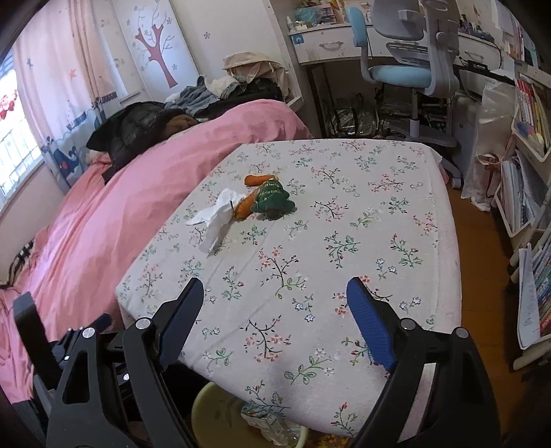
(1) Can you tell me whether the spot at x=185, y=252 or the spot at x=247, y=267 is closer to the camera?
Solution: spot at x=247, y=267
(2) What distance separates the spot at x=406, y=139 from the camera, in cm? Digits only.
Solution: 84
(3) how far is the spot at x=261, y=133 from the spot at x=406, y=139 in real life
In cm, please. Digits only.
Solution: 73
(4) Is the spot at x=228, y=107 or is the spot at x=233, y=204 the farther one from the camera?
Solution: spot at x=228, y=107
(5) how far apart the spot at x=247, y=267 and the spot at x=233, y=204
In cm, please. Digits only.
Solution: 12
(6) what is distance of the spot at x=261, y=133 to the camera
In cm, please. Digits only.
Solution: 65
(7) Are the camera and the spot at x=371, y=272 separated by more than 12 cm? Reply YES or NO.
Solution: YES.
